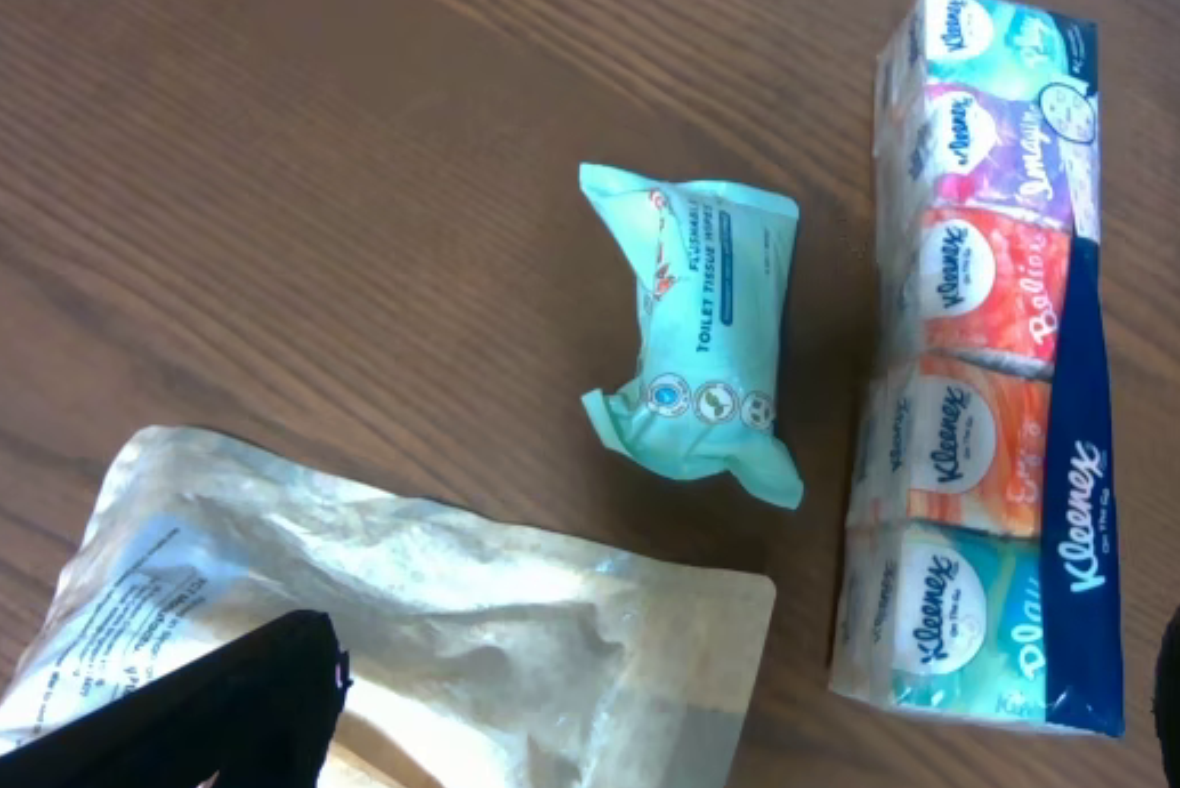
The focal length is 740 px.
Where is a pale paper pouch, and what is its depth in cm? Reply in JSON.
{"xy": [558, 654], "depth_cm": 23.3}
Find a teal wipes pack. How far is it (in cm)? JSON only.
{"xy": [704, 231], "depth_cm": 25.6}
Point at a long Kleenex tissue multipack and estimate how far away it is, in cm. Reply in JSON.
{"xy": [978, 640], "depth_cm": 20.4}
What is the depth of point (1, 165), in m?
0.285
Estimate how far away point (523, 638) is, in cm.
23.3
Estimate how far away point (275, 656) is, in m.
0.083
